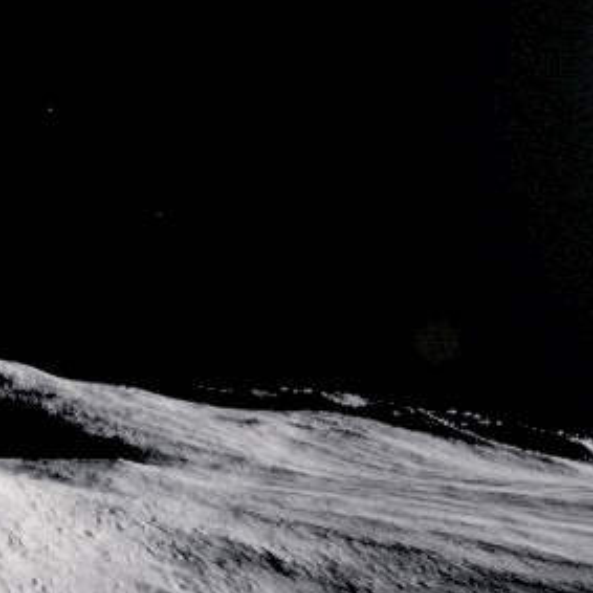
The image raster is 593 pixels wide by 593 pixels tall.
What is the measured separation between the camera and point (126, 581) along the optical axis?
50515 mm

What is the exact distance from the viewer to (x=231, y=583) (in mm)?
56758

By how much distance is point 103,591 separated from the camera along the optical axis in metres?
47.1

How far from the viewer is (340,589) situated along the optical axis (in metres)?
60.7

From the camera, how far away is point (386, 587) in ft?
207

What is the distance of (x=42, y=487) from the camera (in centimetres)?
7168

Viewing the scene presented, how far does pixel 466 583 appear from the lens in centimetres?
6760

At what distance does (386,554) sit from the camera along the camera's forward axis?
247 ft

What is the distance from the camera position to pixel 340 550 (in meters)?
74.2
